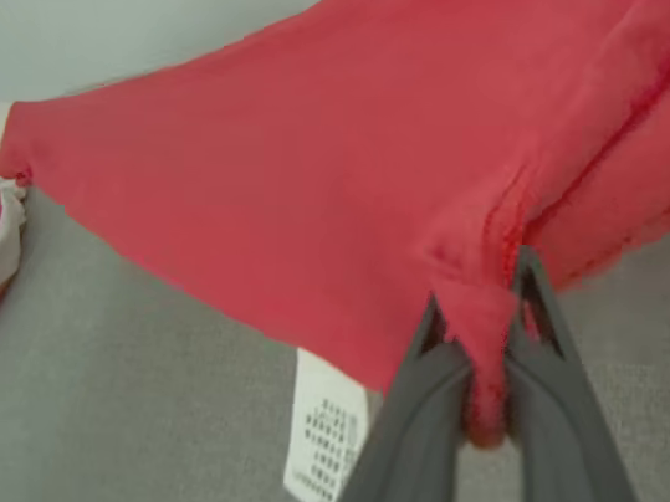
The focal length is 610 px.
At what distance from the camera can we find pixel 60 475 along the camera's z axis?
1.256ft

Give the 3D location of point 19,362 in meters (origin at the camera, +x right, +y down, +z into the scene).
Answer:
(-0.198, 0.071, 0.461)

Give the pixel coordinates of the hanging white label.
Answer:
(325, 447)

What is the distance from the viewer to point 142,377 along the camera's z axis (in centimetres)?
36.8

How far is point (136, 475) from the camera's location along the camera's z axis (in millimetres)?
342

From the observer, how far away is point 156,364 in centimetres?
36.6

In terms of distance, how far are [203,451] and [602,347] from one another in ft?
0.65

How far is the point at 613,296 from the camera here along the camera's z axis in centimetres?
21.2

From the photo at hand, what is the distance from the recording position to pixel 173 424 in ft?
1.11

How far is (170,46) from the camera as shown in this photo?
0.82 metres

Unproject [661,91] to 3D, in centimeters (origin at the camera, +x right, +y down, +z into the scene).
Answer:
(11.0, -5.5, 18.8)

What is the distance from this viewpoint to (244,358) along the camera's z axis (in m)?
0.32
